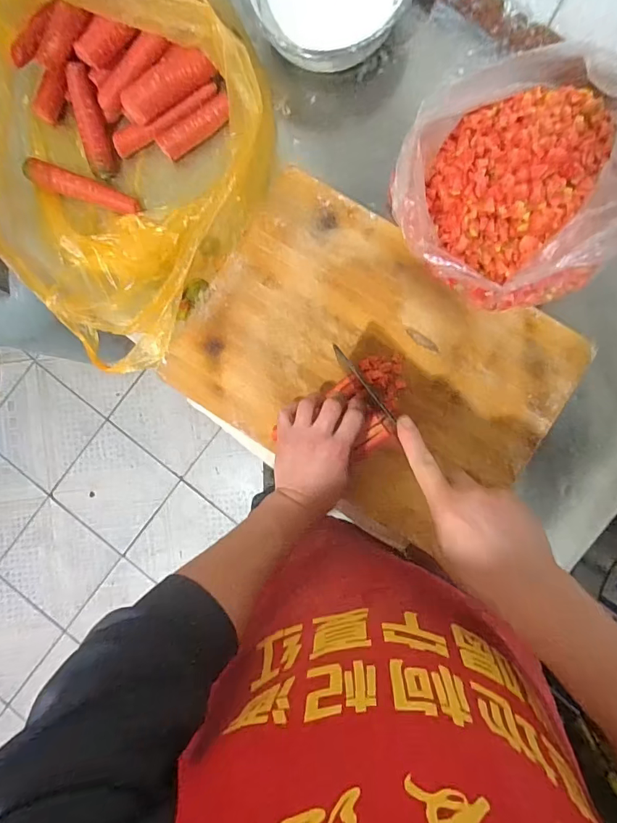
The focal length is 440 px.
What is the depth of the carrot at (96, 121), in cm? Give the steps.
Edge pixels: (72, 62), (108, 180)
Real size ~ 15.6 cm
Apparent size = sqrt((108 - 72)**2 + (180 - 62)**2) = 123 px
Distance from the camera = focal length * real size / apparent size = 440 * 15.6 / 123 = 55.8 cm
